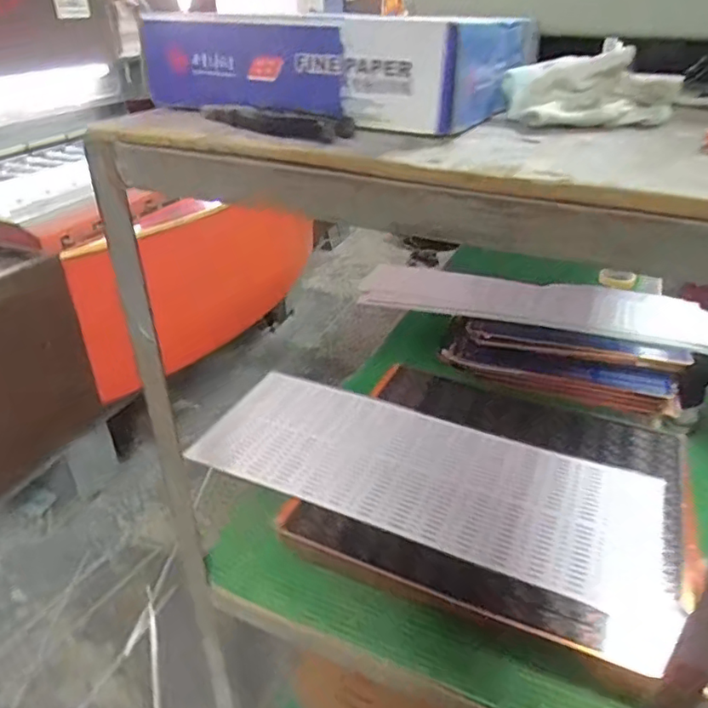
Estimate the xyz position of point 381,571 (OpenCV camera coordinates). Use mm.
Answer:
(38, 298, 791)

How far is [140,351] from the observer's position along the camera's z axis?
24.14 inches

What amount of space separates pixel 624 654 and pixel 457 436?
72.7 cm

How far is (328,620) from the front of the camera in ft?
2.503

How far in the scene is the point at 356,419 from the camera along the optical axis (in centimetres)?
106.6

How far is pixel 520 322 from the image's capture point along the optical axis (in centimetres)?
131.5

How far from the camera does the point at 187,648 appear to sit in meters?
1.479

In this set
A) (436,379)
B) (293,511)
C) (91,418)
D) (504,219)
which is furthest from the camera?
(91,418)

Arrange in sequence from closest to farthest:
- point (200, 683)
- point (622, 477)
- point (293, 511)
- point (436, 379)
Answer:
point (293, 511) → point (622, 477) → point (436, 379) → point (200, 683)

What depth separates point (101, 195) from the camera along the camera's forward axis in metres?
0.520

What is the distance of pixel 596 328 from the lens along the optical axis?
4.002ft

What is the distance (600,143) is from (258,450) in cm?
73.7

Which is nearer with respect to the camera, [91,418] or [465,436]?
[465,436]

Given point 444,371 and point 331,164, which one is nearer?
point 331,164

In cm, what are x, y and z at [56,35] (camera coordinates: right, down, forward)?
(-113.2, -121.3, 219.3)

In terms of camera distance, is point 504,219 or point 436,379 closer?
point 504,219

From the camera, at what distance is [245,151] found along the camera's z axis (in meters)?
0.444

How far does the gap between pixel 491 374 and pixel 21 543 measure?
1463 millimetres

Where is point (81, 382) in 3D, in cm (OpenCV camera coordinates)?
(-74.6, 7.8, 157.6)

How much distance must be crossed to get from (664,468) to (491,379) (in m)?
0.353

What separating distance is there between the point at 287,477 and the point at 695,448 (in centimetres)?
153.2

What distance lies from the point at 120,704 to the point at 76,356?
0.867 meters

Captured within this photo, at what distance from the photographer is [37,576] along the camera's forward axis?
171.0 cm
